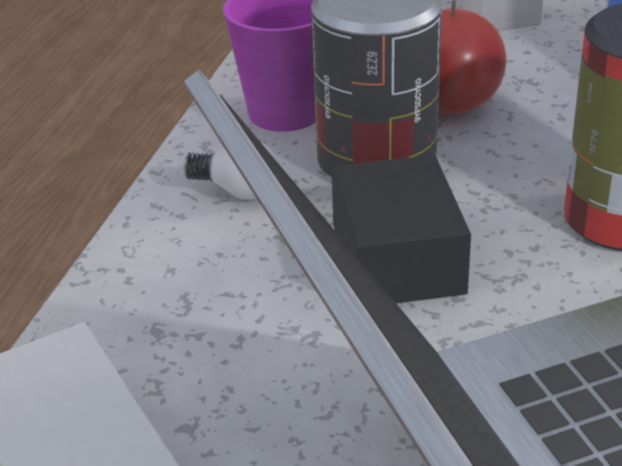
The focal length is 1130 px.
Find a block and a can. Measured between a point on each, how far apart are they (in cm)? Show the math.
Block: at (403, 226), depth: about 57.8 cm
Can: at (375, 79), depth: about 63.0 cm
Difference across the image: about 8.3 cm
Depth difference = 63.0 - 57.8 = 5.2 cm
Distance = sqrt(difference across the image^2 + depth difference^2) = sqrt(8.3^2 + 5.2^2) = 9.8 cm
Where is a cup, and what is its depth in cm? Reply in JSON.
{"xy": [274, 60], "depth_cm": 70.1}
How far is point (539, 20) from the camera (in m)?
0.848
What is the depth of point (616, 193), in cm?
59.9
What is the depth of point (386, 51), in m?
0.620
